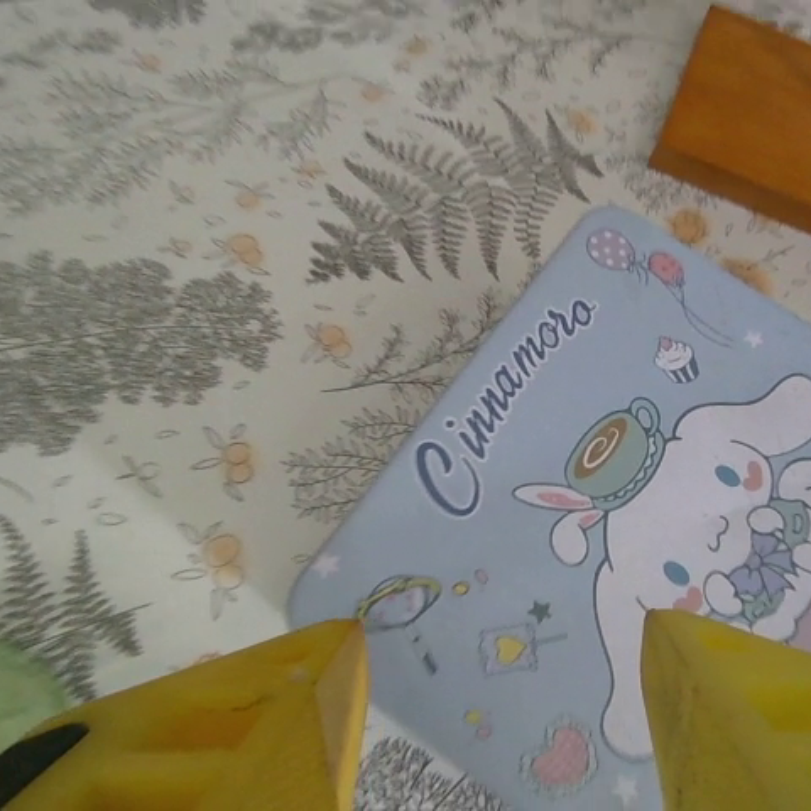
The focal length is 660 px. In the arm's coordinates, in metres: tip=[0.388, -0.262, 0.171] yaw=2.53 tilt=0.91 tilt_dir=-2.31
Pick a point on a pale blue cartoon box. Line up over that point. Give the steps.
Pale blue cartoon box: pixel (624, 507)
Going straight down, the gripper lands at: (453, 678)
Error right in the image ≈ 0.047 m
Error up in the image ≈ 0.046 m
Image right, in the arm's axes = (cos(yaw), sin(yaw)) = (cos(2.53), sin(2.53)) = (-0.819, 0.574)
Image up, in the arm's axes = (-sin(yaw), cos(yaw)) = (-0.574, -0.819)
Move = error right × image right + error up × image up = 0.047 × (-0.819, 0.574) + 0.046 × (-0.574, -0.819) = (-0.065, -0.011) m
Target = tip + move = (0.388, -0.262) + (-0.065, -0.011) = (0.323, -0.273) m
Length of the move = √((-0.065)² + (-0.011)²) = 0.066 m
Lined up before the move (within 0.02 m)? 0.066 ≥ 0.02, so no
